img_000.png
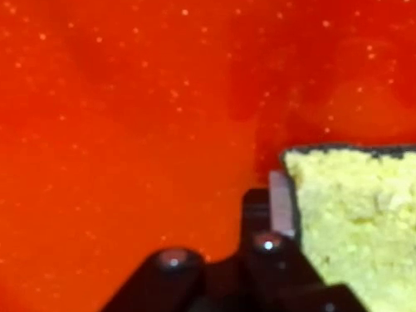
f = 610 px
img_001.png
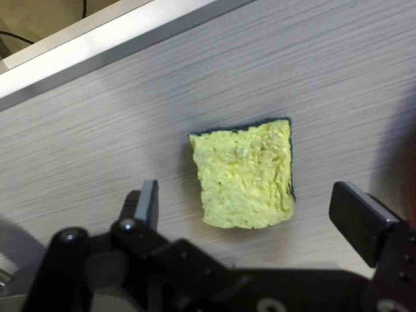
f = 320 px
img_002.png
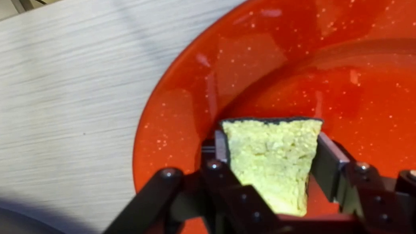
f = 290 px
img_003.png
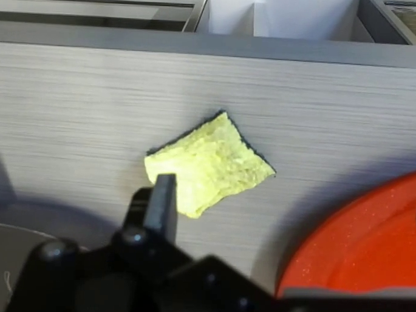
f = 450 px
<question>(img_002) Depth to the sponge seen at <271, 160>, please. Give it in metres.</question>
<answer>0.151</answer>
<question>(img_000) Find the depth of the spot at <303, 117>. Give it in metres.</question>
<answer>0.161</answer>
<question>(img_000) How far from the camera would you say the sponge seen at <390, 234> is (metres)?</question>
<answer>0.149</answer>
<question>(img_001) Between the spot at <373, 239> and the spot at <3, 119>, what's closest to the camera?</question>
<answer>spot at <373, 239></answer>
